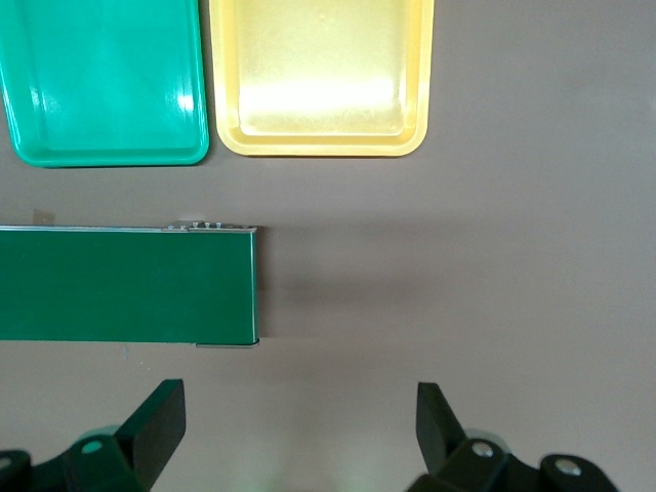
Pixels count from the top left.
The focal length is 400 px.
the surface at column 390, row 291 / the surface at column 284, row 333 distance:
16.8 cm
the surface at column 390, row 291 depth estimate:
57.4 cm
camera depth of the surface at column 284, row 333:
59.0 cm
the surface at column 574, row 43 z distance from camera:
49.9 cm
the surface at column 26, row 372 camera depth:
60.6 cm
distance the surface at column 296, row 230 to the surface at column 612, row 164:
43.9 cm
